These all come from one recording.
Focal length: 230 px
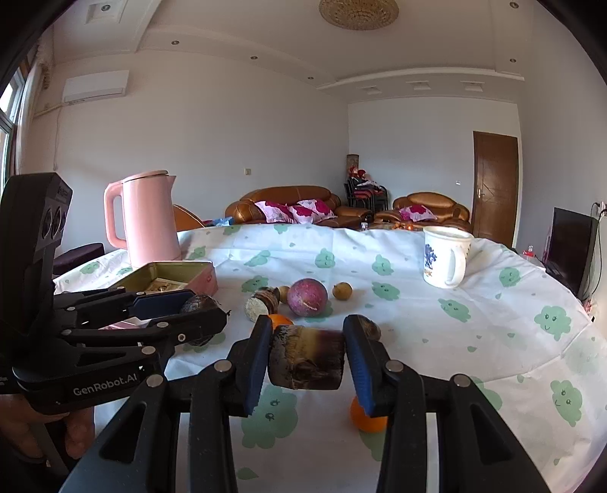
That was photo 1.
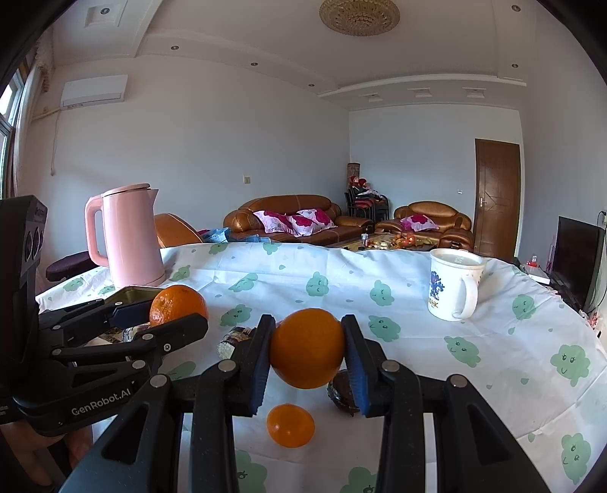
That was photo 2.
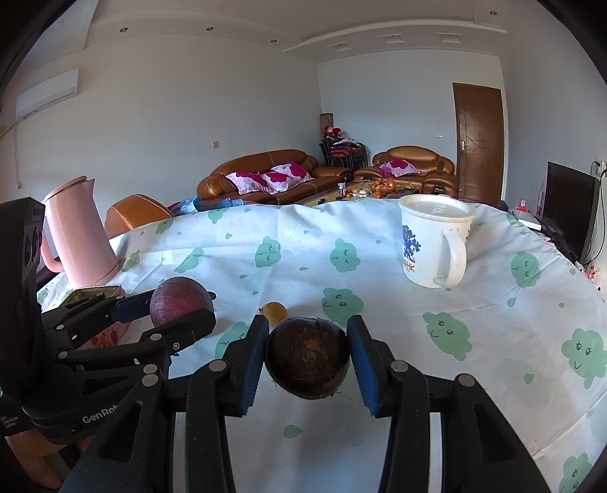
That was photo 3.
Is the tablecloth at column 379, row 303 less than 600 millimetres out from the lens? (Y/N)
Y

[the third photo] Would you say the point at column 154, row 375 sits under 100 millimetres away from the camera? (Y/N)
Y

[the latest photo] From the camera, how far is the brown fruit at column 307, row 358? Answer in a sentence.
I'd say 96 millimetres.

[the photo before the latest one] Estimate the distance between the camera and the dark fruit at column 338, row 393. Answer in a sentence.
It's about 173 millimetres away.

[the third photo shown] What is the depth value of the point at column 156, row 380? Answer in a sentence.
The camera is 62 millimetres from the point at column 156, row 380.

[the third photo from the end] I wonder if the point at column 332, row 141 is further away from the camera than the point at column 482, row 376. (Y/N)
Y

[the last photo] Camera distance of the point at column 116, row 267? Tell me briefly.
About 388 millimetres from the camera.

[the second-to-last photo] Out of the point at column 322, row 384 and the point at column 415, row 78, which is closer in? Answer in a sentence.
The point at column 322, row 384 is closer.

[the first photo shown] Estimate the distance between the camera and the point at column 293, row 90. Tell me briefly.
Close to 3139 millimetres.

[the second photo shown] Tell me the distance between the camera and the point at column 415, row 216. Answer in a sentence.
It's roughly 3272 millimetres from the lens.

